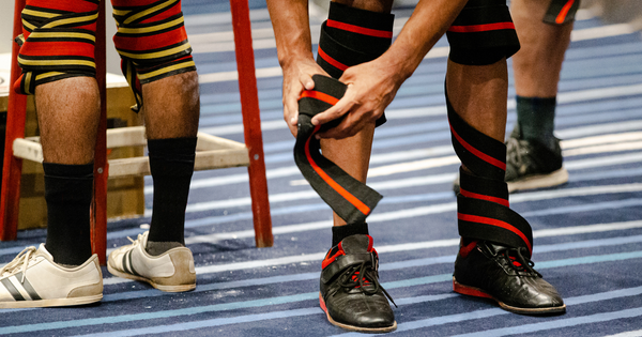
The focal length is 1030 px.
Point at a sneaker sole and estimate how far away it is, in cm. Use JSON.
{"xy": [503, 305], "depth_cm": 177.1}
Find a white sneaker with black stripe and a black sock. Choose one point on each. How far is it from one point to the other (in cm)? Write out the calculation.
White sneaker with black stripe: at (154, 266), depth ≈ 188.3 cm
Black sock: at (170, 186), depth ≈ 190.5 cm
Offset in the image plane ≈ 14.8 cm
Depth offset = 190.5 - 188.3 = 2.2 cm
Total distance = √(offset in the image plane² + depth offset²) = √(14.8² + 2.2²) = 15.0 cm
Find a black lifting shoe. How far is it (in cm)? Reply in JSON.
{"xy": [504, 279], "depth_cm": 177.0}
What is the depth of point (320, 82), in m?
1.58
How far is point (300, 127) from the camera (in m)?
1.57
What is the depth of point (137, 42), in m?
1.87
